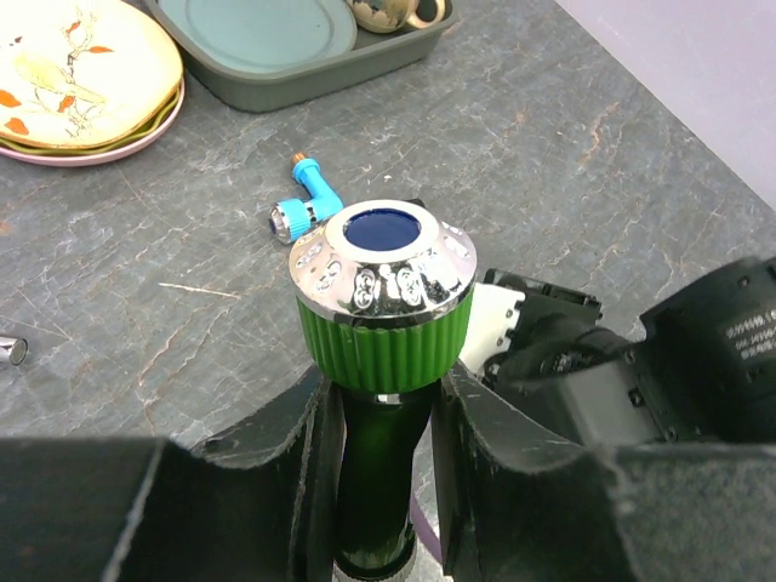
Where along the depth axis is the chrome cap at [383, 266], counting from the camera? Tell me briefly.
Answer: 8.7 cm.
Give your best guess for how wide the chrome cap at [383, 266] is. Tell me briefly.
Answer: The chrome cap at [383, 266]: about 3.7 cm.
